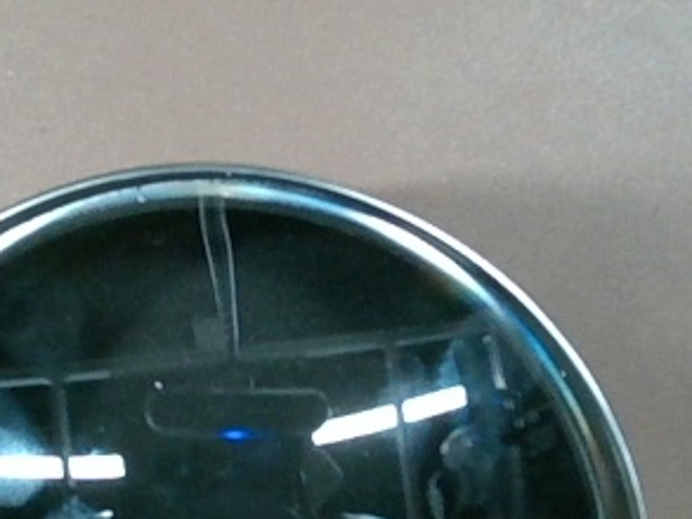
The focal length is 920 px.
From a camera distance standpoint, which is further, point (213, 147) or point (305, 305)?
point (213, 147)

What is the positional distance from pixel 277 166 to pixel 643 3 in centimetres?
10.5

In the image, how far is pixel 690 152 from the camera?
0.258 metres

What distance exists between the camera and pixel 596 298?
0.852 ft

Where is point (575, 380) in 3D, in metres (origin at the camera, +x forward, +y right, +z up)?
(0.166, 0.040, -0.022)

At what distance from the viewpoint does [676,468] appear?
26.4cm

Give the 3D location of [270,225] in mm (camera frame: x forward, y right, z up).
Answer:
(165, -14, 6)

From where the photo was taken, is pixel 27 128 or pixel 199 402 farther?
pixel 27 128

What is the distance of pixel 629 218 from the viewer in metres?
0.259

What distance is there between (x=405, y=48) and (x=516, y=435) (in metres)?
0.125

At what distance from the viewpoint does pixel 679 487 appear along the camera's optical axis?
26.4 centimetres

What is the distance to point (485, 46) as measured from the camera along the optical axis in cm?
25.4

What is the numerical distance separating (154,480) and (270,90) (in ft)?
0.420

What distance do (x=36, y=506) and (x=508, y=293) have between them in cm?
9.2

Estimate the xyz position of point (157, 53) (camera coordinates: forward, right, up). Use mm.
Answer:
(251, -52, 56)

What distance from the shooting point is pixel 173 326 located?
163mm

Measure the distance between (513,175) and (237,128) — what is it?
0.076m

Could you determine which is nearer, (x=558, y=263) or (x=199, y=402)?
(x=199, y=402)

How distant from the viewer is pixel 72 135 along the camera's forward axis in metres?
0.251

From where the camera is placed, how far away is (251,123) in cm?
25.3

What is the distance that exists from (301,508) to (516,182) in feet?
0.421
